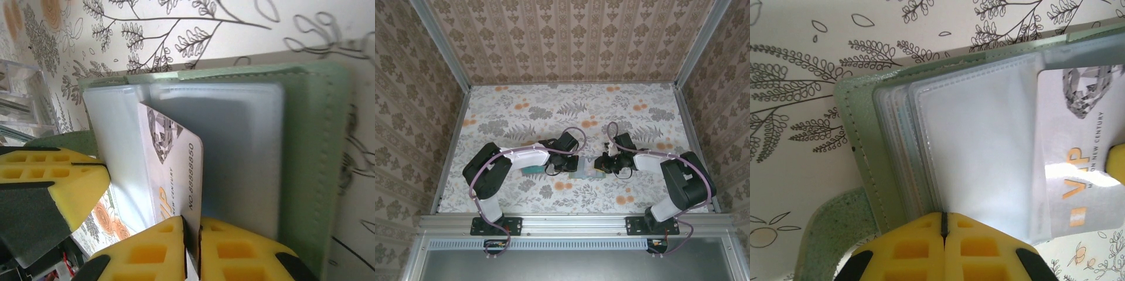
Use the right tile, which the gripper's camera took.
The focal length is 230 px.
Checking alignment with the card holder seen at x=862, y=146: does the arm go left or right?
From what I can see, left.

